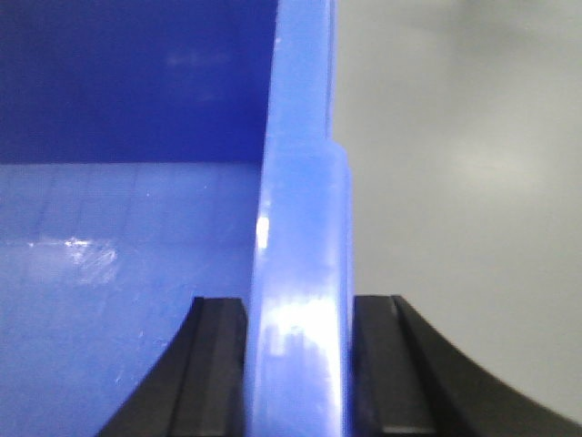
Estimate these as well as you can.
Looking at the surface at [5, 161] and the surface at [205, 25], the one further back is the surface at [5, 161].
The surface at [155, 26] is at a depth of 0.220 meters.
The depth at the surface at [165, 42] is 0.226 meters.
Of the surface at [77, 294] and the surface at [321, 318], the one farther from the camera is the surface at [77, 294].
Seen from the camera, the surface at [185, 340] lies at a depth of 0.096 meters.
